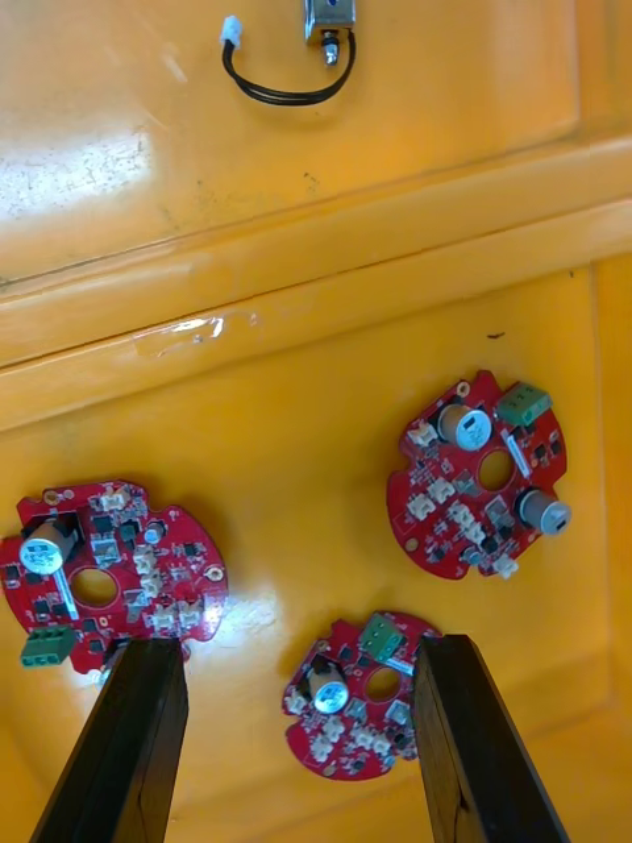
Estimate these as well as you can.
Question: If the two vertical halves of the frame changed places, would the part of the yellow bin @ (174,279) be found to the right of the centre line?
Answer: yes

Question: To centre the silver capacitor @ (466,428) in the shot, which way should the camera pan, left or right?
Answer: right

